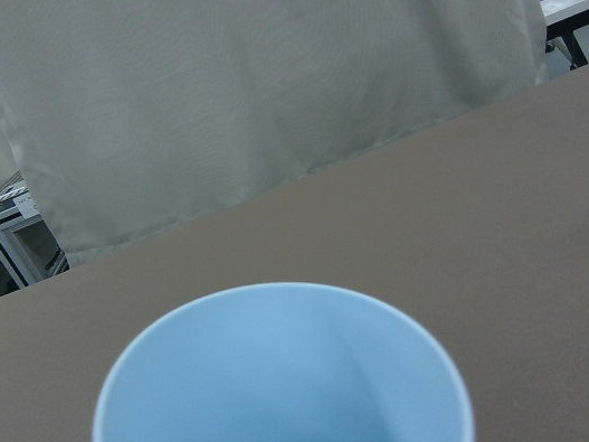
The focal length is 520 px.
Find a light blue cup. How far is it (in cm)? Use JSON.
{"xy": [282, 379], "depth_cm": 17.0}
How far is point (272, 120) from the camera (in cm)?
103.2
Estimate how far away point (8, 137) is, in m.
1.029
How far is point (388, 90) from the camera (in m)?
1.019
